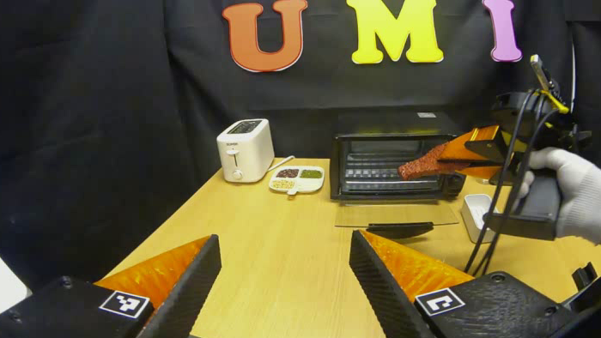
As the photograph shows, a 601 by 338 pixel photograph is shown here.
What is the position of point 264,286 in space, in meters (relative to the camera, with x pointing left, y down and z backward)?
(0.058, 0.238, -0.440)

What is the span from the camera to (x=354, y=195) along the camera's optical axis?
2.197 feet

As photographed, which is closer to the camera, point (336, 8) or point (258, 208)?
point (258, 208)

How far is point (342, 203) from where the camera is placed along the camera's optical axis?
0.673 meters

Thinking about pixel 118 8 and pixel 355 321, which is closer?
pixel 355 321

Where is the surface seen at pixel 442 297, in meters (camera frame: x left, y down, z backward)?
(-0.050, 0.055, -0.079)

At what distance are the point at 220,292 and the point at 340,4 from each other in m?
0.988

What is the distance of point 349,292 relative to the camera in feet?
1.354

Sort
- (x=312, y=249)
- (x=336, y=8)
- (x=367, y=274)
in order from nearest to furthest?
(x=367, y=274) → (x=312, y=249) → (x=336, y=8)

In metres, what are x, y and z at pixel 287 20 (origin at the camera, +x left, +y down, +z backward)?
(0.042, -0.577, -0.813)

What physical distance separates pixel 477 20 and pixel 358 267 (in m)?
1.070

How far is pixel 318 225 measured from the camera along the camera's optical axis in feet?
1.982

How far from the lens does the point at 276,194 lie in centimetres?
74.2

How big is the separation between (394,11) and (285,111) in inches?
22.35

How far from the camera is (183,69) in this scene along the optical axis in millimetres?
890

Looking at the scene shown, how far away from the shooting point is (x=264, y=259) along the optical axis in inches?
19.98

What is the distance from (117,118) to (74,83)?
0.676 ft

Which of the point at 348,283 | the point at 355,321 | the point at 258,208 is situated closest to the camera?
the point at 355,321

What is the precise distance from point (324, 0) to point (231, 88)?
0.497 metres

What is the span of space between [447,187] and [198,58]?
3.038ft

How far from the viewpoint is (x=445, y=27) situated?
75.3cm

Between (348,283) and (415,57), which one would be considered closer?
(348,283)

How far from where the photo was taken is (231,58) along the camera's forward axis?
0.889 meters
